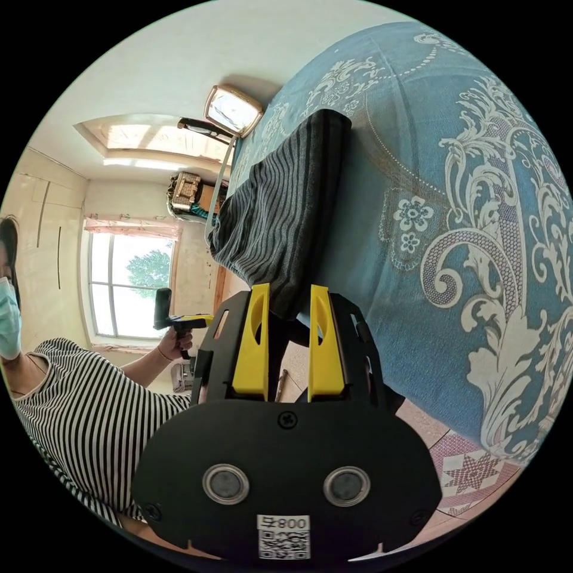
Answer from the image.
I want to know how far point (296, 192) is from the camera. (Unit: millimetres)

218

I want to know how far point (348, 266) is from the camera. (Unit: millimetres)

181

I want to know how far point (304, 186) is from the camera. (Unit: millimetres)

192

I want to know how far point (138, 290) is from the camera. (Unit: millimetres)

2648

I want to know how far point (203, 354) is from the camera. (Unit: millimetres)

70

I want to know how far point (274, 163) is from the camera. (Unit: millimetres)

285

